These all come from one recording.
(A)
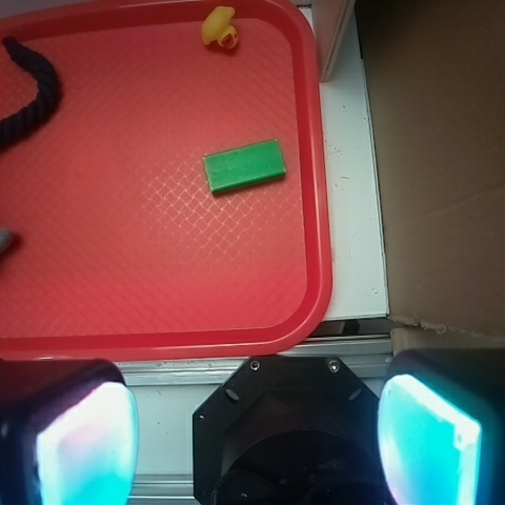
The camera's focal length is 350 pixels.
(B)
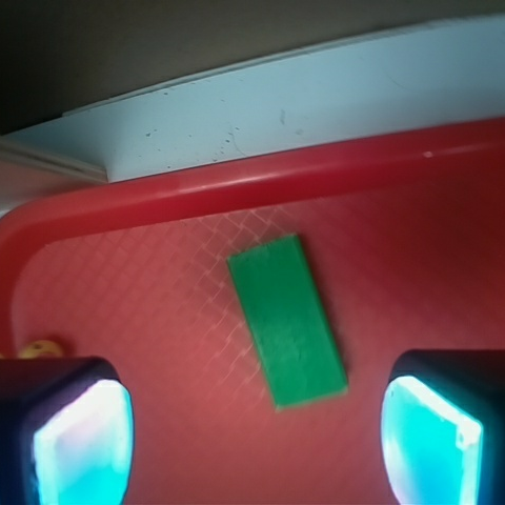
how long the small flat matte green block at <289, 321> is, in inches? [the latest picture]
2.6

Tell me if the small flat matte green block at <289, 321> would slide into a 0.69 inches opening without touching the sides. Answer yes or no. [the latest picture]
No.

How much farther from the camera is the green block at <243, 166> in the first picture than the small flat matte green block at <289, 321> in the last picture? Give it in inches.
5.6

